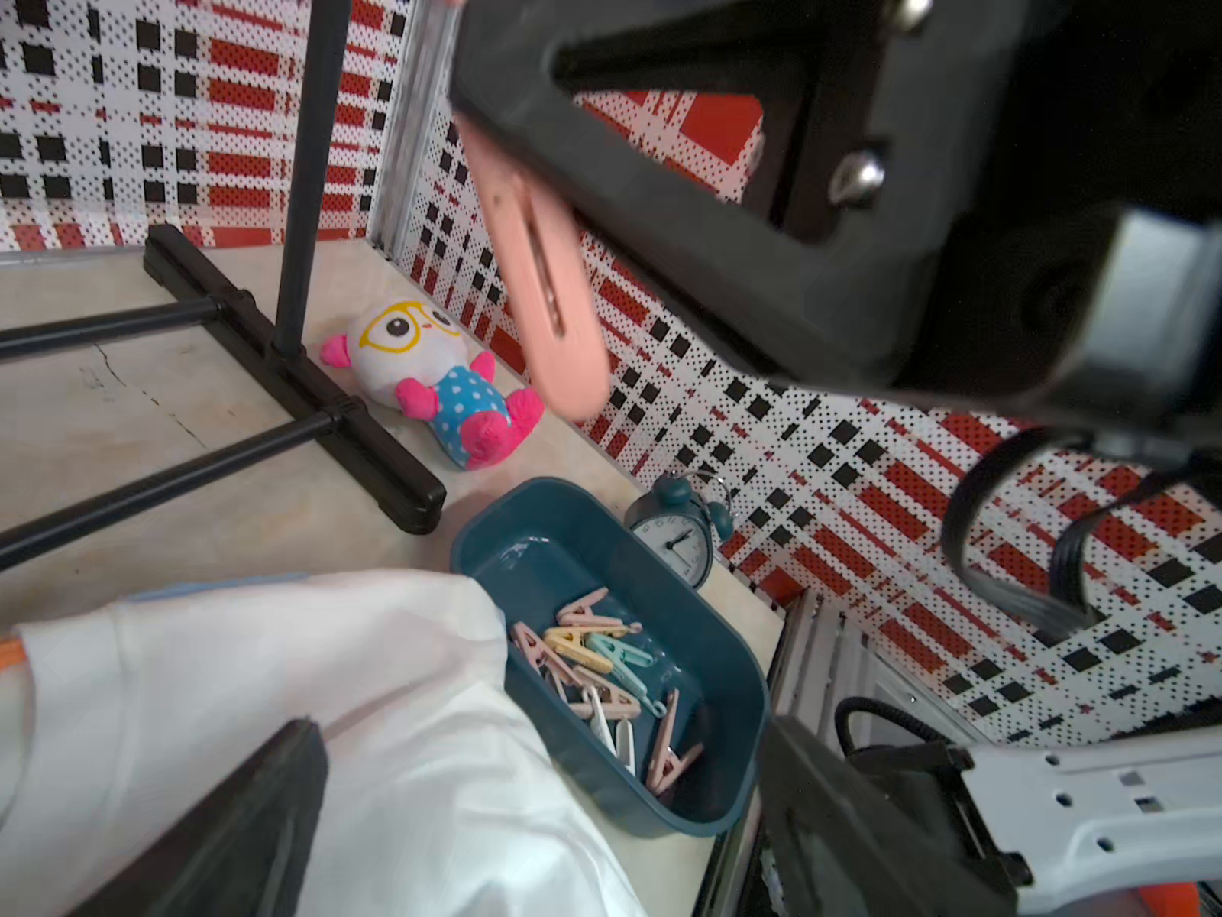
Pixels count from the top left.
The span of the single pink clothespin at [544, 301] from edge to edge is 0.6 inches.
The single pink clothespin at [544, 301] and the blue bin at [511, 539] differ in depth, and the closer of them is the single pink clothespin.
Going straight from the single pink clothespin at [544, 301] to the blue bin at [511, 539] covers 14.6 inches.
